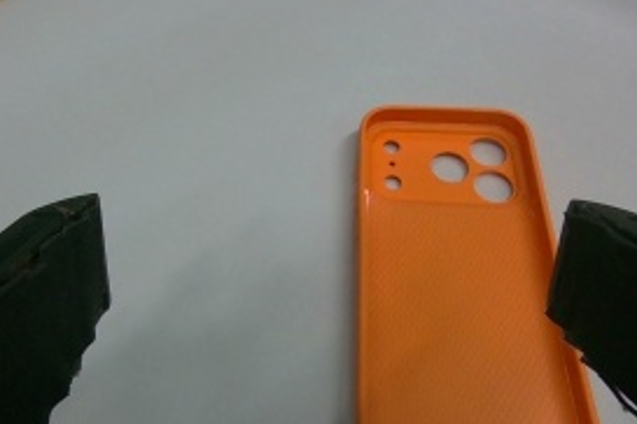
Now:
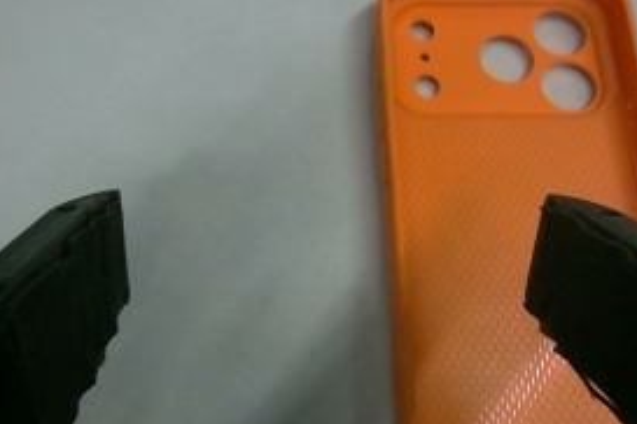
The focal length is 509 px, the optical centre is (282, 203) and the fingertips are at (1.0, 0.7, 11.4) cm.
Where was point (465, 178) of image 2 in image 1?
[417, 243]
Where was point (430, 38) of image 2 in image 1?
[397, 152]
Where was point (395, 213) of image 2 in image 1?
[363, 262]
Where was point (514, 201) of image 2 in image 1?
[454, 264]
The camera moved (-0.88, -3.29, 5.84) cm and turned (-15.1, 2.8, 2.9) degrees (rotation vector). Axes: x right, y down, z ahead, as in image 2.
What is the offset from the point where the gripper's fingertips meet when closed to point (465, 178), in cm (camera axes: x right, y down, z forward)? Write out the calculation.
Same point in image 1: (417, 243)
Lens distortion: small
Without the rotation = (417, 243) rotated by (15.1, -2.8, -2.9) degrees = (391, 102)
Shift in y = 102 − 178 = -76 px
Pixels from centre = 102 − 203 = -101 px
Depth = (focal length × move down − pixels from centre × move ahead) ÷ shift = (509 × (-3.29) − (-101) × 5.84) ÷ (-76) = (-1674.61 − (-589.84)) ÷ (-76) = -1084.77 ÷ (-76) = 14.3 cm
Right of the camera = (x − centre x) × depth ÷ focal length = (465 − 282) × 14.3 ÷ 509 = 5.1 cm
Down from the camera = (y − centre y) × depth ÷ focal length = (178 − 203) × 14.3 ÷ 509 = -0.7 cm
From the fingertips = (right, down, depth) − fingertips = (5.1, -0.7, 14.3) − (1.0, 0.7, 11.4) = (4.1, -1.4, 2.9) cm
Between the fingers? no
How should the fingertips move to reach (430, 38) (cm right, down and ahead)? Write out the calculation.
Same point in image 1: (397, 152)
Lens distortion: small
Without the rotation = (397, 152) rotated by (15.1, -2.8, -2.9) degrees = (371, 5)
Shift in x = 371 − 430 = -59 px
Pixels from centre = 371 − 282 = 89 px
Depth = (focal length × move right − pixels from centre × move ahead) ÷ shift = (509 × (-0.88) − 89 × 5.84) ÷ (-59) = (-447.92 − 519.76) ÷ (-59) = -967.68 ÷ (-59) = 16.4 cm
Right of the camera = (x − centre x) × depth ÷ focal length = (430 − 282) × 16.4 ÷ 509 = 4.8 cm
Down from the camera = (y − centre y) × depth ÷ focal length = (38 − 203) × 16.4 ÷ 509 = -5.3 cm
From the fingertips = (right, down, depth) − fingertips = (4.8, -5.3, 16.4) − (1.0, 0.7, 11.4) = (3.8, -6.0, 5.0) cm
Between the fingers? no
